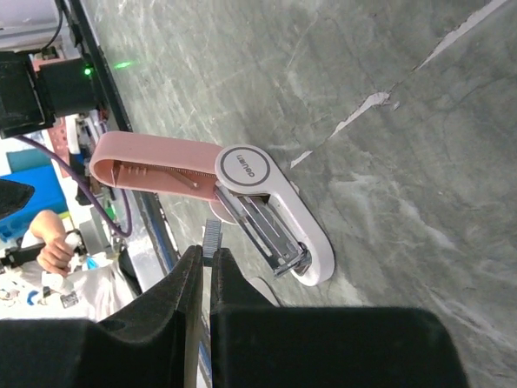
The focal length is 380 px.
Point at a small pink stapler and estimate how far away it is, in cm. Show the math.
Pixel: (229, 176)
Edges: (115, 131), (330, 245)
Span in the image = sqrt((330 - 115)**2 + (245 - 131)**2) = 243 px
Physical span ~ 10.2 cm
Distance = focal length * physical span / span in the image = 380 * 10.2 / 243 = 16.0 cm
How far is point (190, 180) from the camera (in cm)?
17.3
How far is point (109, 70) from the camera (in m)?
0.426
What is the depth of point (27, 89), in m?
0.412
